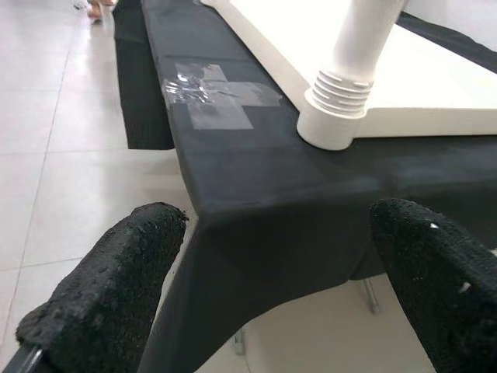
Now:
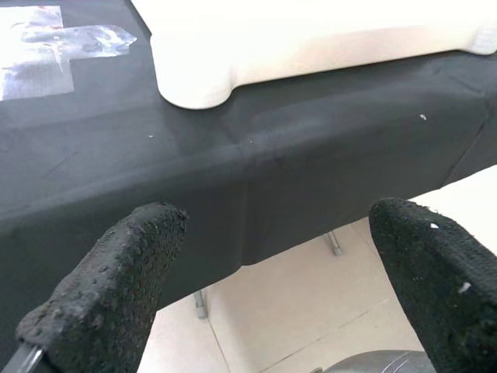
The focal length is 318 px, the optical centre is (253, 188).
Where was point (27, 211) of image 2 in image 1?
[241, 209]
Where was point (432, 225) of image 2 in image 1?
on the gripper
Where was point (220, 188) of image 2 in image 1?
hidden
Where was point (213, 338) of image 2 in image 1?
out of view
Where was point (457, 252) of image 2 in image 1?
on the gripper
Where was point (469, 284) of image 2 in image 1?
on the gripper
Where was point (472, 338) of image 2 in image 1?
on the gripper
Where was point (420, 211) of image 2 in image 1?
on the gripper
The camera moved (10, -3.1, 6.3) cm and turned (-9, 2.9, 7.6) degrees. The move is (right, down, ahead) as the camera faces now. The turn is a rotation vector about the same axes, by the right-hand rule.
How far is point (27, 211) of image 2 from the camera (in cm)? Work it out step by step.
In image 1: (241, 209)
Lens distortion: small
Without the rotation = (241, 209) rotated by (9, -2.9, -7.6) degrees = (224, 162)
Disparity in x = 224 - 27 = 197 px
Pixels from centre = 224 - 253 = -29 px
Depth = (focal length * move right - pixels from centre * move ahead) / disparity = (318 * 10 - (-29) * 6.3) / 197 = (3180 - (-182.7)) / 197 = 3362.7 / 197 = 17.1 cm
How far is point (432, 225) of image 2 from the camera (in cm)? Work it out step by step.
In image 1: it moves with the camera, so can't triangulate
Estimated depth ≈ 7.5 cm
